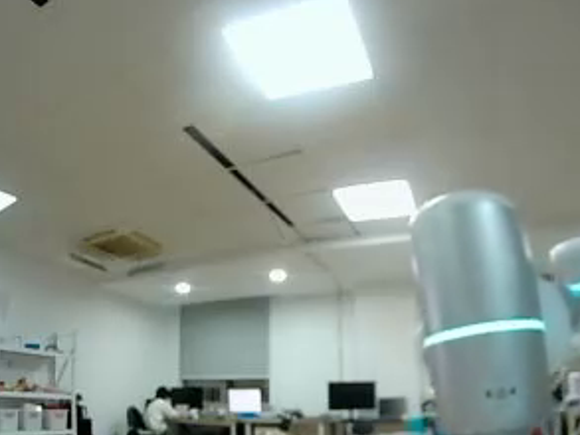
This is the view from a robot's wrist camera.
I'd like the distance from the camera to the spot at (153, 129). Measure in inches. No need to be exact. 104
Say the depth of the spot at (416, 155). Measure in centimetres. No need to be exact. 290
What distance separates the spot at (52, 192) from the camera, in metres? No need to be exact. 3.21
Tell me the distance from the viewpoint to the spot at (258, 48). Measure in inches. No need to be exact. 76
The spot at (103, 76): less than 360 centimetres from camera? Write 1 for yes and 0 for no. 1
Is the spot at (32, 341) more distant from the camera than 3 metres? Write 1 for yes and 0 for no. 1
